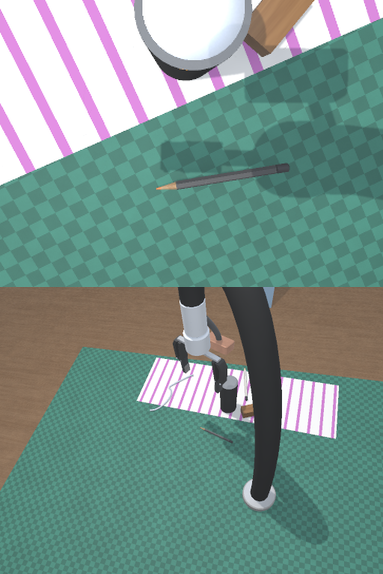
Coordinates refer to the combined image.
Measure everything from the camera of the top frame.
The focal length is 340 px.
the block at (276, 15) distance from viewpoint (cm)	25.6
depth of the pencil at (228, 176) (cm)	29.3
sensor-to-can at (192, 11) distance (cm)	15.0
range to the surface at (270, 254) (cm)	31.3
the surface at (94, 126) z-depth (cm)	28.8
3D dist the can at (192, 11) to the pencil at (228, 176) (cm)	17.0
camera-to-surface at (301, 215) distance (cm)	30.9
